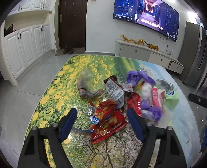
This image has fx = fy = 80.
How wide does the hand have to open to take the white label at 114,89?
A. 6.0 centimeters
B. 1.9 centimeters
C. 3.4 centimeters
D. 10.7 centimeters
C. 3.4 centimeters
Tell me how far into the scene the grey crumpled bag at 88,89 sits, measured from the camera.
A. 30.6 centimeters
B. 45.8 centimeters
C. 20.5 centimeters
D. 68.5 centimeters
C. 20.5 centimeters
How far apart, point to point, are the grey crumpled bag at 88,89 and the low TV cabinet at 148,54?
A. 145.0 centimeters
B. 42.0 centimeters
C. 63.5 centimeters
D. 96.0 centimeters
A. 145.0 centimeters
